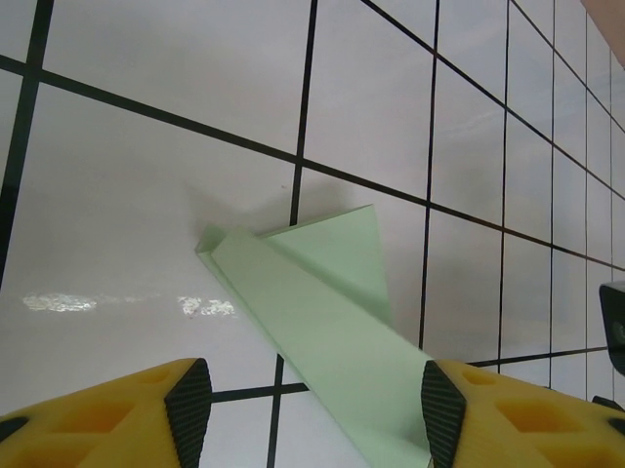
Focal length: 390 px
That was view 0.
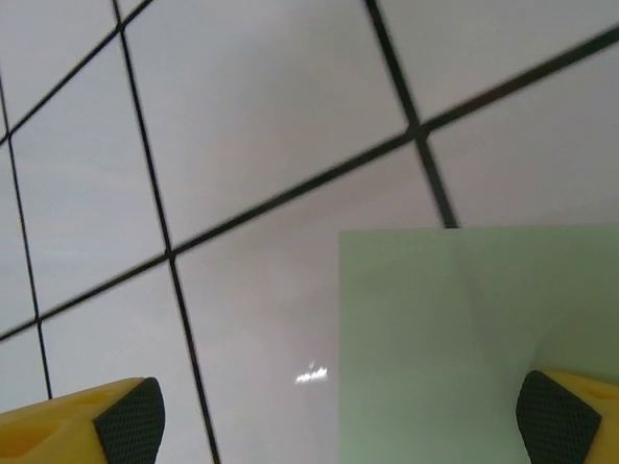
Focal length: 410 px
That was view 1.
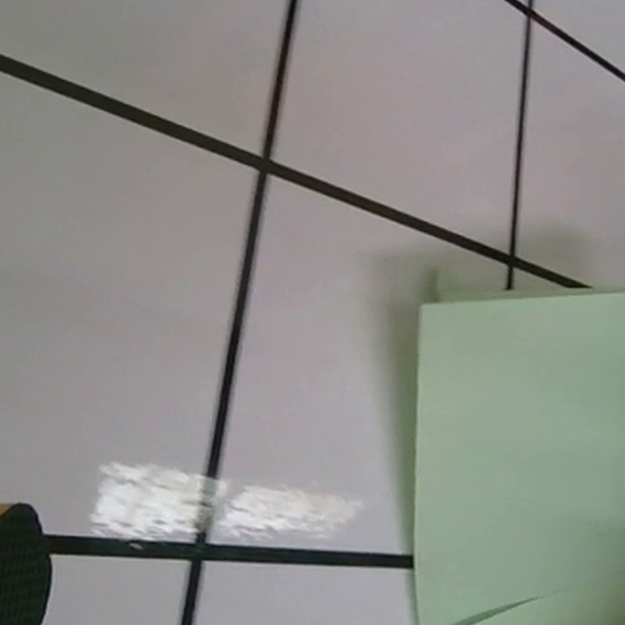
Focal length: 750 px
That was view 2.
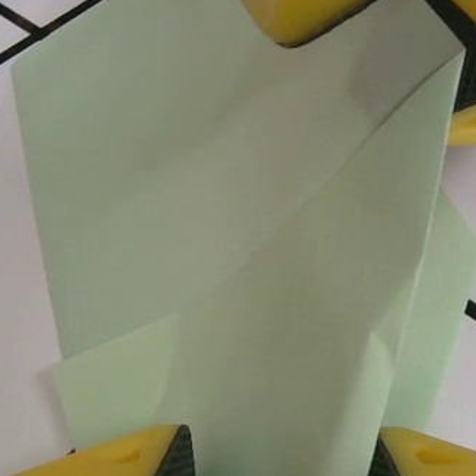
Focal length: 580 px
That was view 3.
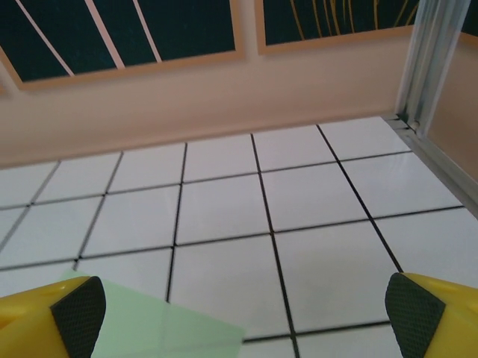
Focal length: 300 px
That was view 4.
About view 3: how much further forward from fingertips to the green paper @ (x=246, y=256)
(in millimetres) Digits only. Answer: 46
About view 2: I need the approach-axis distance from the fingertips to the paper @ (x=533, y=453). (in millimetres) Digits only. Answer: 126
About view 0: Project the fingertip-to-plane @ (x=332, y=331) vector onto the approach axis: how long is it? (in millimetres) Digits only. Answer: 66
